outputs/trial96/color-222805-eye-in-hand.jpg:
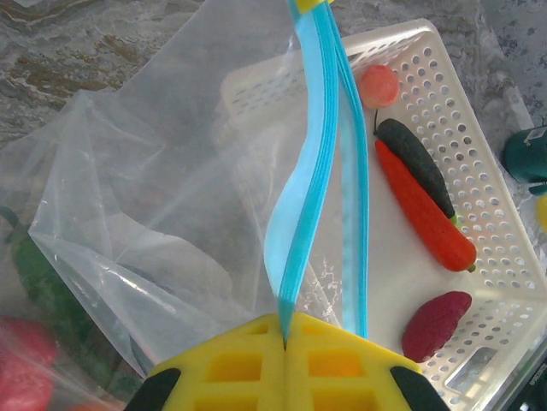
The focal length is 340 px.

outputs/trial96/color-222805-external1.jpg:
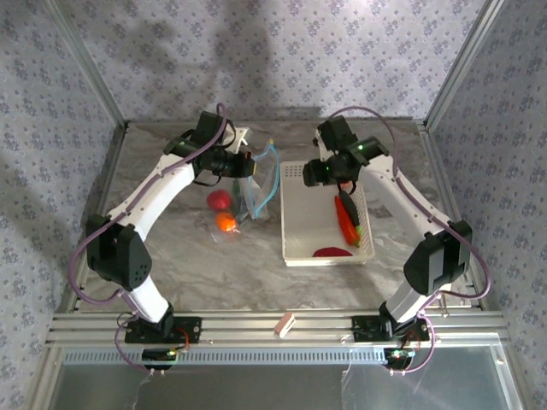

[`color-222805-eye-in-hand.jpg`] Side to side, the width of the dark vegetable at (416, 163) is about 29 mm.
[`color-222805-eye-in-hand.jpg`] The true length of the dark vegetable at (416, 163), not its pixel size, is 118 mm.
